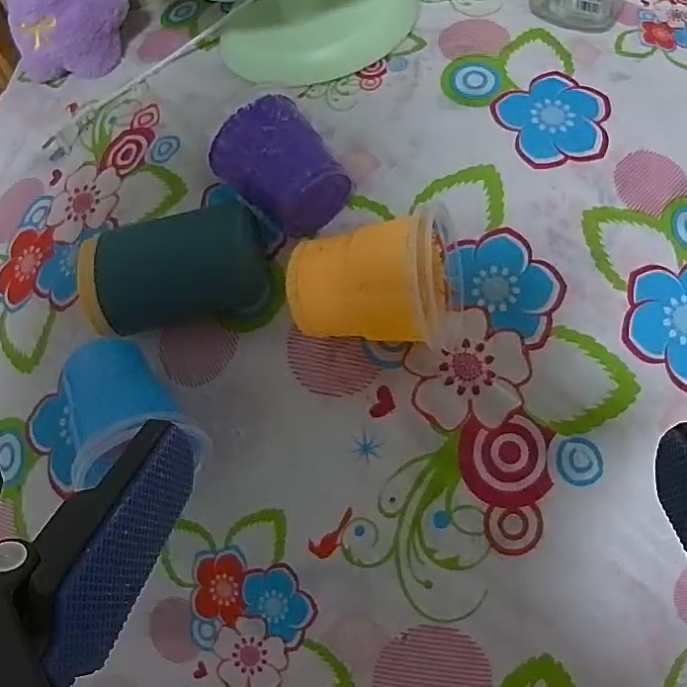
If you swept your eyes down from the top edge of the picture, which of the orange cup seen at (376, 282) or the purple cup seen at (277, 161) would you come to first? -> the purple cup
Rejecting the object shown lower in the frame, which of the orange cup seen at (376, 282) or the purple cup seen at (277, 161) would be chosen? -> the purple cup
